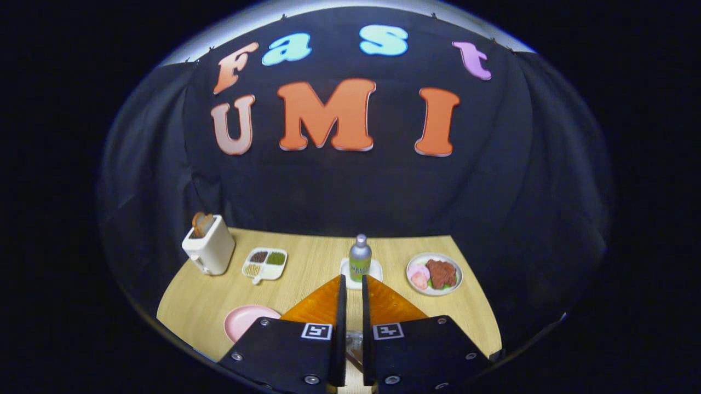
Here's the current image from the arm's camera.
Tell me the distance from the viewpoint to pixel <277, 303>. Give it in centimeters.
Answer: Maybe 41.4 centimeters.
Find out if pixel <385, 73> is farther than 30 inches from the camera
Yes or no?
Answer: No
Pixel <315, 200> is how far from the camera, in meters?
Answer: Depth: 0.758 meters.
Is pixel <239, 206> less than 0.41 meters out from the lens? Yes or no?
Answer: No
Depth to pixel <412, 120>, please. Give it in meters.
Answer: Estimated at 0.536 meters.
